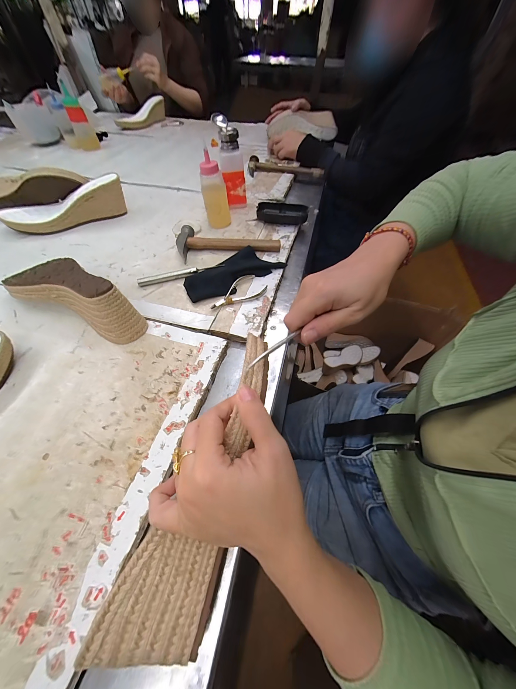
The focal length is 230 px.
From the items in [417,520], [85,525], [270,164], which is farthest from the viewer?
[270,164]

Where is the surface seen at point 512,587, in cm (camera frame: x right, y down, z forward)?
(15.4, 14.7, 13.8)

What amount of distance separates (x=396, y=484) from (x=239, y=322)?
0.955 feet

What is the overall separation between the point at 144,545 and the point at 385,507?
0.277 metres

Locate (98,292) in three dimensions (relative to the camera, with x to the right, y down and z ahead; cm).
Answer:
(-19.4, -6.4, 27.8)

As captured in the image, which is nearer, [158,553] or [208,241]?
[158,553]

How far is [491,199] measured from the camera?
227 mm

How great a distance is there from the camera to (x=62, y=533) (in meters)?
0.196

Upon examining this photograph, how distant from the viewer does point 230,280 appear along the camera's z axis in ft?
1.270

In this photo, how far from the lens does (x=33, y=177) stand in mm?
468

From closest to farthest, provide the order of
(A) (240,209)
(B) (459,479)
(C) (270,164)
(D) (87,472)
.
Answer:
(B) (459,479)
(D) (87,472)
(A) (240,209)
(C) (270,164)

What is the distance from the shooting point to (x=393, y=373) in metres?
1.045

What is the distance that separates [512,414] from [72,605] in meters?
0.360

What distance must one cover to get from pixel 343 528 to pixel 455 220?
0.426 m

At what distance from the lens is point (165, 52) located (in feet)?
3.101

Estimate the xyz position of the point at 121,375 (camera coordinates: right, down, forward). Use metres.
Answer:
(-0.173, 0.039, 0.288)

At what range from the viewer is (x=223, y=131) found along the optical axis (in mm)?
466

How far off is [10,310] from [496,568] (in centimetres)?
60.9

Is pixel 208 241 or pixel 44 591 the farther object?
pixel 208 241

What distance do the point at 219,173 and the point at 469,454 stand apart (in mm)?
541

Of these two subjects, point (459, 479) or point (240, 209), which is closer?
point (459, 479)

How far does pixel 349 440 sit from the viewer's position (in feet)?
1.179

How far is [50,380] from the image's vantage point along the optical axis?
28.2cm
